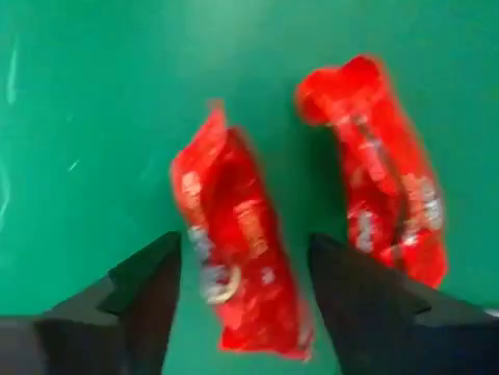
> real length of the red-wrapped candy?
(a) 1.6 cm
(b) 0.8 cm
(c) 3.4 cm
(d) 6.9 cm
(d)
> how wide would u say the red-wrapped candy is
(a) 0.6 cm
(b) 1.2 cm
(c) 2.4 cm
(c)
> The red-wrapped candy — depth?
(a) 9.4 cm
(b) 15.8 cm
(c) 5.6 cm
(a)
